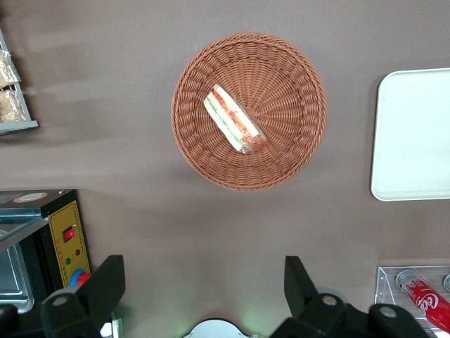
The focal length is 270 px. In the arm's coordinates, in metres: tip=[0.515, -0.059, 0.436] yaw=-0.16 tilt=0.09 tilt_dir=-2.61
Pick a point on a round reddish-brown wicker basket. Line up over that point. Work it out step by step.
Round reddish-brown wicker basket: pixel (261, 70)
Where the gripper would land: (233, 153)
Offset right in the image ≈ 0.057 m
Offset up in the image ≈ 0.163 m
Image right, in the arm's axes = (cos(yaw), sin(yaw)) = (cos(-0.16), sin(-0.16)) = (0.987, -0.159)
Image up, in the arm's axes = (-sin(yaw), cos(yaw)) = (0.159, 0.987)
Move = offset right × image right + offset up × image up = 0.057 × (0.987, -0.159) + 0.163 × (0.159, 0.987) = (0.082, 0.152) m
New position = tip + move = (0.515, -0.059) + (0.082, 0.152) = (0.597, 0.093) m
Length of the move = √(0.082² + 0.152²) = 0.173 m
Lined up before moving (within 0.02 m)? 0.173 ≥ 0.02, so no
